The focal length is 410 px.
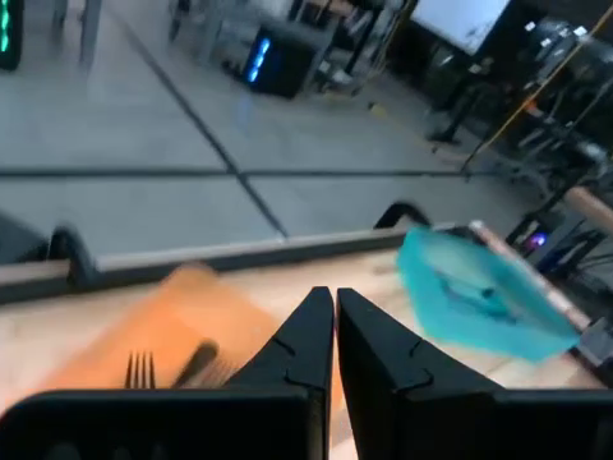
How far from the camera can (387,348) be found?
0.233 feet

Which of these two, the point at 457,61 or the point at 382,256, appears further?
the point at 457,61

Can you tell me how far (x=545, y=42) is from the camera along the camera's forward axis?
4032mm

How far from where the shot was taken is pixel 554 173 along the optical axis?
4.514 m

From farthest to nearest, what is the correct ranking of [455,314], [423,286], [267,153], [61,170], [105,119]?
[267,153] → [105,119] → [61,170] → [423,286] → [455,314]

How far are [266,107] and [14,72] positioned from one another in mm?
1677

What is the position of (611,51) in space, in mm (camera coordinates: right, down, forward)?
(2761, -1616, 3801)

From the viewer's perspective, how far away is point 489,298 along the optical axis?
73.3 cm

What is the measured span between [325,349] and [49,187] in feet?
6.077

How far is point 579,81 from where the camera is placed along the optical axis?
13.142 ft

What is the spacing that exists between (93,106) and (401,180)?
224.8 cm

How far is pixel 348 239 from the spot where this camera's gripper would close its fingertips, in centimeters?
55.2

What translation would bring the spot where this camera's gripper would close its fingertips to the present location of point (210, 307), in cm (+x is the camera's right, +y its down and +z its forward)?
(-9.9, 5.3, 28.1)

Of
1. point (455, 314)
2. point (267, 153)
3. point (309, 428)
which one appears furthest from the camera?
point (267, 153)

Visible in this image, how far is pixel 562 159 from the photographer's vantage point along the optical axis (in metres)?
4.443

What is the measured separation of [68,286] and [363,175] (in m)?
2.823

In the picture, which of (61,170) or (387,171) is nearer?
(61,170)

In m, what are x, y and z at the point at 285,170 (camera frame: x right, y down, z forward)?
(-0.134, -0.372, 2.604)

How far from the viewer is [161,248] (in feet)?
5.340

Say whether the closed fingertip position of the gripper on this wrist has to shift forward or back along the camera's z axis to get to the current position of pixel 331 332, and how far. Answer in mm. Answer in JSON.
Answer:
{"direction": "back", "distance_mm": 31}

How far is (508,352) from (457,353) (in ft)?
0.326

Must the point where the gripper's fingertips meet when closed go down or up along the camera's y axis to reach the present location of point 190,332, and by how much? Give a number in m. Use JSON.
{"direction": "down", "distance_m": 0.082}

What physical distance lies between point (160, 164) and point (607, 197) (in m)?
2.222

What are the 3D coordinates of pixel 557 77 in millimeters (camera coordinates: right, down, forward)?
(2468, -1502, 4113)

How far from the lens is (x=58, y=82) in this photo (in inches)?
87.78

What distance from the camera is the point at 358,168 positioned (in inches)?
124.47
